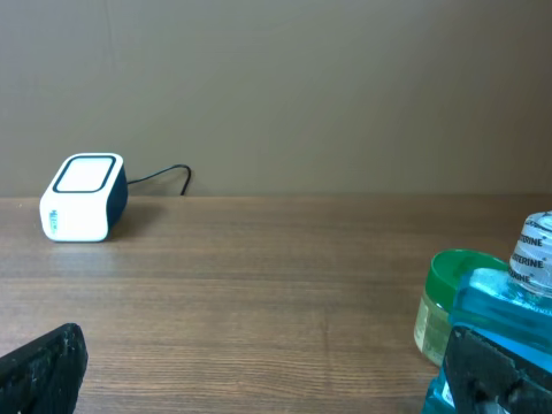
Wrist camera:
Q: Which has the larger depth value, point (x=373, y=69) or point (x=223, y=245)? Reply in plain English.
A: Comparing point (x=373, y=69) with point (x=223, y=245), the object at greater depth is point (x=373, y=69).
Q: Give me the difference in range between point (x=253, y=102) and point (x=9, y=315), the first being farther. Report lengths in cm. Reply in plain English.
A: How much farther point (x=253, y=102) is than point (x=9, y=315) from the camera: 21.3 cm.
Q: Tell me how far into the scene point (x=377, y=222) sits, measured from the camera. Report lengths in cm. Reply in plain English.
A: In this image, the depth of point (x=377, y=222) is roughly 55.1 cm.
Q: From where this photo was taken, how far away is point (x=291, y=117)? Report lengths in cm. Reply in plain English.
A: Point (x=291, y=117) is at a depth of 59.1 cm.
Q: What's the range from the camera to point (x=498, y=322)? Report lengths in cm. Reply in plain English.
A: Measured from the camera, point (x=498, y=322) is 20.4 cm away.
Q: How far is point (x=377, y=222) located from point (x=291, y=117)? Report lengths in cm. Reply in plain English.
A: Taking depth into account, point (x=377, y=222) and point (x=291, y=117) are 21.0 cm apart.
